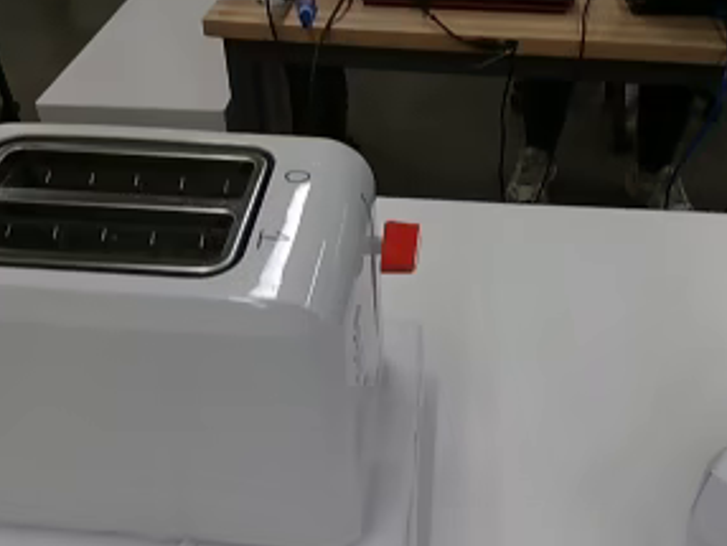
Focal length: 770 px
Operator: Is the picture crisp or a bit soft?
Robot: a bit soft and blurry
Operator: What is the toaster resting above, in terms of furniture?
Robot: a white table
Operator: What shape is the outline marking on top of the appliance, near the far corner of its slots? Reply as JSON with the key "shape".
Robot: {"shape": "oval"}
Operator: I want to know how far pixel (171,425) is from the camera. [centimeters] Roughly is fine.
Robot: 39 cm.
Operator: Compare the depth of the white two-slot toaster near (171,328) and pixel (433,110); which is closer to the camera?
Robot: The white two-slot toaster near (171,328).
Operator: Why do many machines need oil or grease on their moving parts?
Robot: Lubrication reduces friction and wear between parts that rub together.
Operator: Tell me the distance between the camera and pixel (39,199). [centimeters] Roughly is fine.
Robot: 39 cm.
